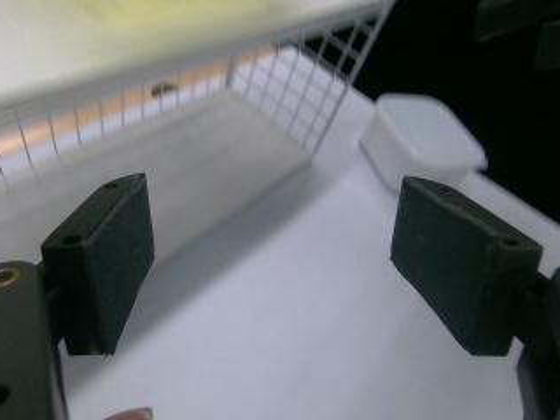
Input: Which lies at a shorter distance from the camera: the surface at (212, 387) or the surface at (230, 25)?
Output: the surface at (230, 25)
Input: Is there a small white lidded box in view?
Output: yep
